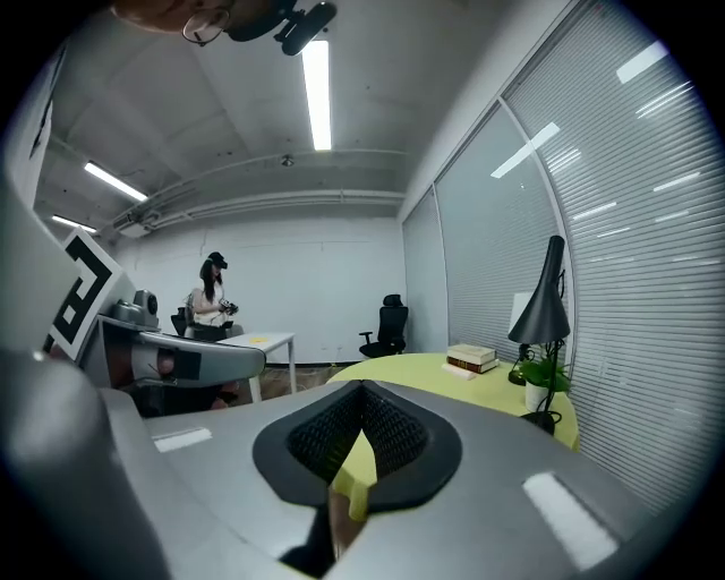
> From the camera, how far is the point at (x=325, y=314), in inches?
110.5 inches
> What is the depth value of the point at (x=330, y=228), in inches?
114.3 inches
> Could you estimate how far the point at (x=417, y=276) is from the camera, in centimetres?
230.1 centimetres
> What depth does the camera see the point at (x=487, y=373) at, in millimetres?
681 millimetres
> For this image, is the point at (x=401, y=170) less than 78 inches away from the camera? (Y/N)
N
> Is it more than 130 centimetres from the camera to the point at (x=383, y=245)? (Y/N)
Y
